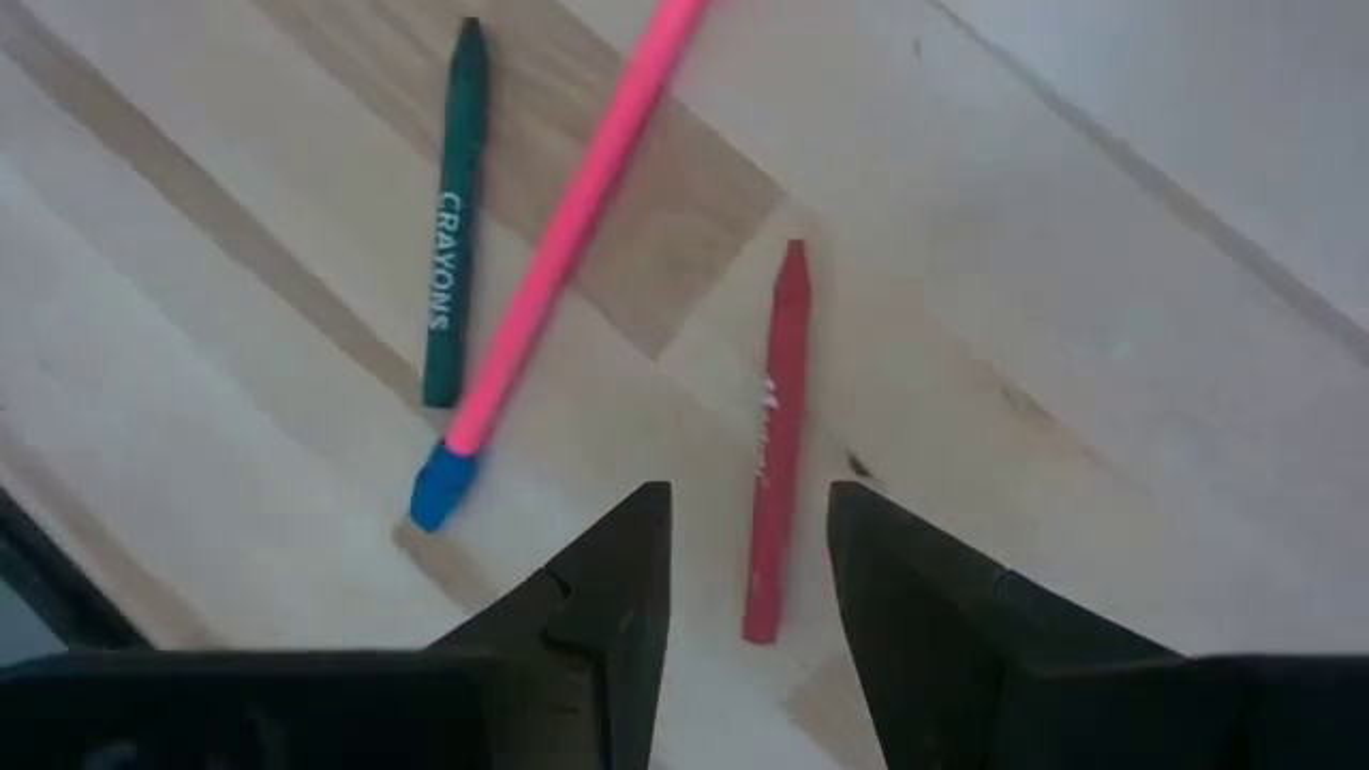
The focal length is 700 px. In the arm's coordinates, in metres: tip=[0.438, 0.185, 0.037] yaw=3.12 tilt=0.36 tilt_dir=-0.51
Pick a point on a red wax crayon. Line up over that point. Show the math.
Red wax crayon: pixel (773, 437)
Where the gripper would land: (796, 439)
Error right in the image ≈ -0.005 m
Error up in the image ≈ 0.000 m
Image right, in the arm's axes = (cos(yaw), sin(yaw)) = (cos(3.12), sin(3.12)) = (-1.000, 0.022)
Image up, in the arm's axes = (-sin(yaw), cos(yaw)) = (-0.022, -1.000)
Move = error right × image right + error up × image up = -0.005 × (-1.000, 0.022) + 0.000 × (-0.022, -1.000) = (0.005, 0.000) m
Target = tip + move = (0.438, 0.185) + (0.005, 0.000) = (0.443, 0.185) m
Length of the move = √(0.005² + 0.000²) = 0.005 m
Already lined up (within 0.02 m)? 0.005 < 0.02, so yes
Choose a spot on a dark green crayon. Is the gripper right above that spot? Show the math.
Dark green crayon: pixel (448, 214)
Where the gripper would land: (796, 439)
Error right in the image ≈ -0.079 m
Error up in the image ≈ 0.047 m
Image right, in the arm's axes = (cos(yaw), sin(yaw)) = (cos(3.12), sin(3.12)) = (-1.000, 0.022)
Image up, in the arm's axes = (-sin(yaw), cos(yaw)) = (-0.022, -1.000)
Move = error right × image right + error up × image up = -0.079 × (-1.000, 0.022) + 0.047 × (-0.022, -1.000) = (0.078, -0.049) m
Target = tip + move = (0.438, 0.185) + (0.078, -0.049) = (0.516, 0.136) m
Length of the move = √(0.078² + (-0.049)²) = 0.092 m
Lined up (within 0.02 m)? 0.092 ≥ 0.02, so no
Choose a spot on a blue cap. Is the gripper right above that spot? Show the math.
Blue cap: pixel (441, 488)
Where the gripper would land: (796, 439)
Error right in the image ≈ -0.085 m
Error up in the image ≈ -0.019 m
Image right, in the arm's axes = (cos(yaw), sin(yaw)) = (cos(3.12), sin(3.12)) = (-1.000, 0.022)
Image up, in the arm's axes = (-sin(yaw), cos(yaw)) = (-0.022, -1.000)
Move = error right × image right + error up × image up = -0.085 × (-1.000, 0.022) + (-0.019) × (-0.022, -1.000) = (0.085, 0.017) m
Target = tip + move = (0.438, 0.185) + (0.085, 0.017) = (0.523, 0.202) m
Length of the move = √(0.085² + 0.017²) = 0.087 m
Lined up (within 0.02 m)? 0.087 ≥ 0.02, so no
